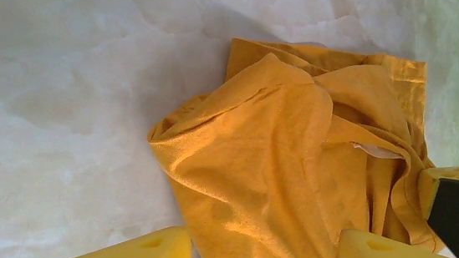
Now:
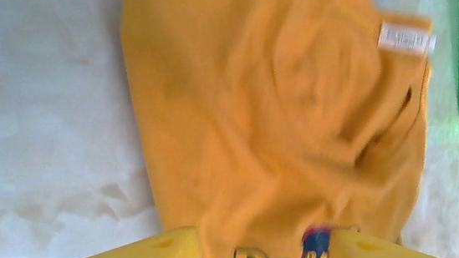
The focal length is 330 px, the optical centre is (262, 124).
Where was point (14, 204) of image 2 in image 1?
[121, 224]
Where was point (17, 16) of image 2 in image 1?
[149, 61]
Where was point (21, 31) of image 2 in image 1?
[150, 74]
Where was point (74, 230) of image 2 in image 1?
hidden
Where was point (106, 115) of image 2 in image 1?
hidden
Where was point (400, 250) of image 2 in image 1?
on the gripper
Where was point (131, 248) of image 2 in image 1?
on the gripper
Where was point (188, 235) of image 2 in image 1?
on the gripper
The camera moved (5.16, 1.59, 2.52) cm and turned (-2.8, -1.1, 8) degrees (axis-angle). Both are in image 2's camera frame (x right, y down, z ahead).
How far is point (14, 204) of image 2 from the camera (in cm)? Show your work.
Same point in image 1: (121, 224)
Lens distortion: small
With the camera's turn undone = (121, 224) rotated by (2.8, 1.1, -8) degrees = (144, 224)
Shift in x = 144 - 14 = 130 px
Pixels from centre = 144 - 262 = -118 px
Depth = (focal length × move right - pixels from centre × move ahead) / shift = (330 × 5.16 - (-118) × 2.52) / 130 = (1702.8 - (-297.36)) / 130 = 2000.16 / 130 = 15.4 cm
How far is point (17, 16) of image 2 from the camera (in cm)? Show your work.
Same point in image 1: (149, 61)
Lens distortion: small
With the camera's turn undone = (149, 61) rotated by (2.8, 1.1, -8) degrees = (146, 61)
Shift in x = 146 - 17 = 129 px
Pixels from centre = 146 - 262 = -116 px
Depth = (focal length × move right - pixels from centre × move ahead) / shift = (330 × 5.16 - (-116) × 2.52) / 129 = (1702.8 - (-292.32)) / 129 = 1995.12 / 129 = 15.5 cm
